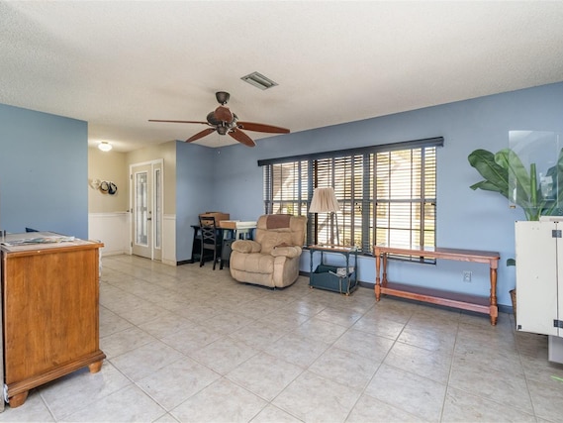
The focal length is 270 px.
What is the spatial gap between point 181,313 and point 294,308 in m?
1.29

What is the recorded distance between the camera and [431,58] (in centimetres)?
240

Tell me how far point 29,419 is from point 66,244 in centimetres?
101

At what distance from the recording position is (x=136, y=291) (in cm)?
374

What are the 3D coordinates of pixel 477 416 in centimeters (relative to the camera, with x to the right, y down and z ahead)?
(112, 117, 155)

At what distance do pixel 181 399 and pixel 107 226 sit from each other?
235 inches

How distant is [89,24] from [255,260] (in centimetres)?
306

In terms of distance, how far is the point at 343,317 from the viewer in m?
2.93

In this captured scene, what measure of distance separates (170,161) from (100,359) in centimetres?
433

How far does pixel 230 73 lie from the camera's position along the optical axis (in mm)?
2650

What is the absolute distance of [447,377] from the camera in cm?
191

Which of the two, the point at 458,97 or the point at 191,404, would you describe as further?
the point at 458,97

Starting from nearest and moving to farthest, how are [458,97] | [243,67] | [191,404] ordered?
[191,404], [243,67], [458,97]

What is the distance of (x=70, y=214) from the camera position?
406 cm

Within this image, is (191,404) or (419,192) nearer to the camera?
(191,404)

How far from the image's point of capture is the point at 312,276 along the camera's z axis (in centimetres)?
398

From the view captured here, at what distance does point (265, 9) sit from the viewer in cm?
179

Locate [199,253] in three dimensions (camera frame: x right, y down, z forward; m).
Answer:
(-1.74, 0.88, 5.64)

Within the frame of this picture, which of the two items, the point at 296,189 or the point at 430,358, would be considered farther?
the point at 296,189

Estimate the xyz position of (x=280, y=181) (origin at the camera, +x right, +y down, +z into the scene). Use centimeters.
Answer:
(-2, -56, 503)

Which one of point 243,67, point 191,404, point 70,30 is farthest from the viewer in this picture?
point 243,67

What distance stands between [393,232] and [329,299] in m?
1.33

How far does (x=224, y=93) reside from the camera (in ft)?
9.85
